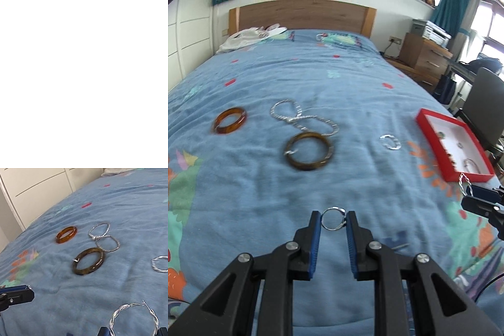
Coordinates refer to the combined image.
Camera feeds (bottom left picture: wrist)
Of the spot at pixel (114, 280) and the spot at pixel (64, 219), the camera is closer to the spot at pixel (114, 280).
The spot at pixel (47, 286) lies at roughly 34.3 cm from the camera.
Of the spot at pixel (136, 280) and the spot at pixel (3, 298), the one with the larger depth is the spot at pixel (136, 280).
